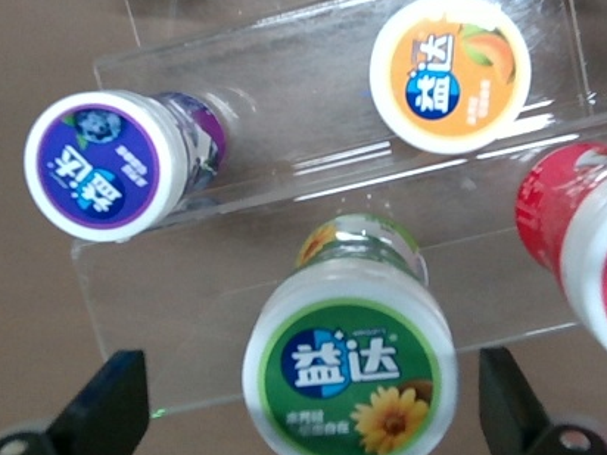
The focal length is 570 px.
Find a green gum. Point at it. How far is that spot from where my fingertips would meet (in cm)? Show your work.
Where the fingertips would meet: pixel (318, 355), depth: about 15.5 cm
Green gum: pixel (349, 368), depth: about 14.0 cm
Ahead = object depth - fingertip depth = 14.0 - 15.5 = -1.5 cm
Right of the fingertips: about 0.9 cm
Down from the fingertips: about -0.2 cm
Distance = sqrt(ahead^2 + right^2 + down^2) = sqrt((-1.5)^2 + 0.9^2 + (-0.2)^2) = 1.8 cm
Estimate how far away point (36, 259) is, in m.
0.386
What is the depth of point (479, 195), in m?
0.366
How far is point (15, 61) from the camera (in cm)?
37.1
